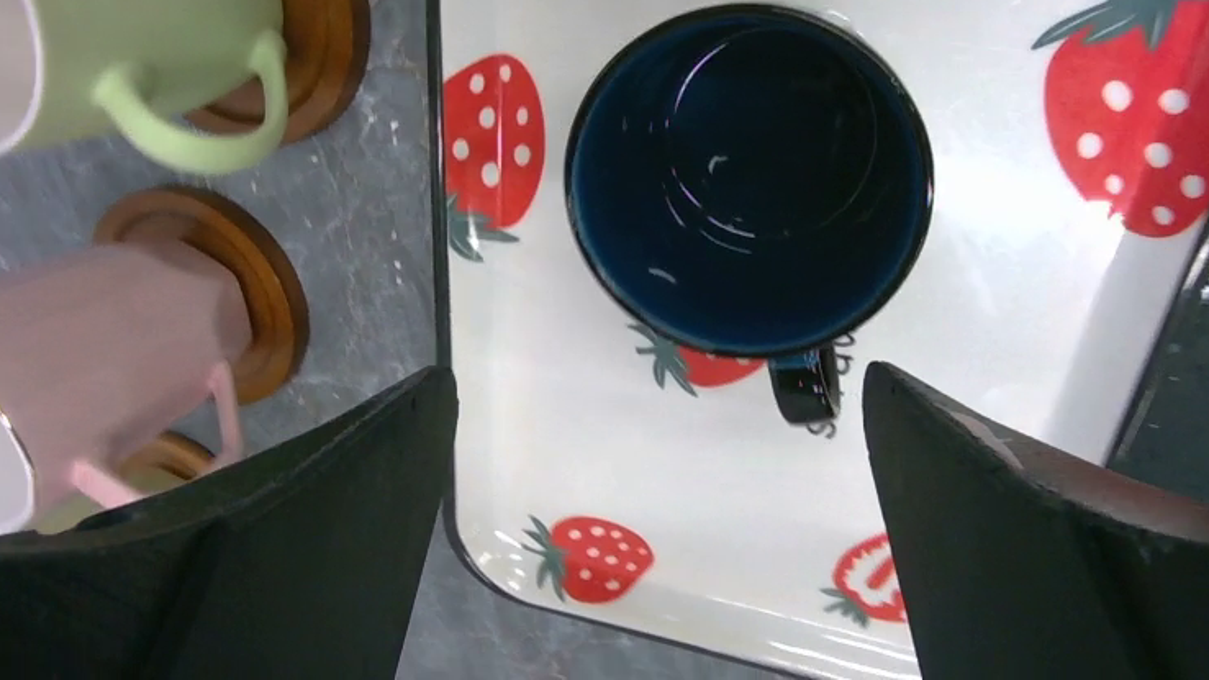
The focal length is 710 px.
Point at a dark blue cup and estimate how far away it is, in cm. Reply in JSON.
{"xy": [752, 163], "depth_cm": 24.8}
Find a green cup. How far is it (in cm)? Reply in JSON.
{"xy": [120, 0], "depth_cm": 19.6}
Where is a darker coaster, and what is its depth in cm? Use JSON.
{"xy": [182, 213], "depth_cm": 31.3}
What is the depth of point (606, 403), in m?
0.31
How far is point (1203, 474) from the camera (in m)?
0.26
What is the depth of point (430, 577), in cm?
37.8
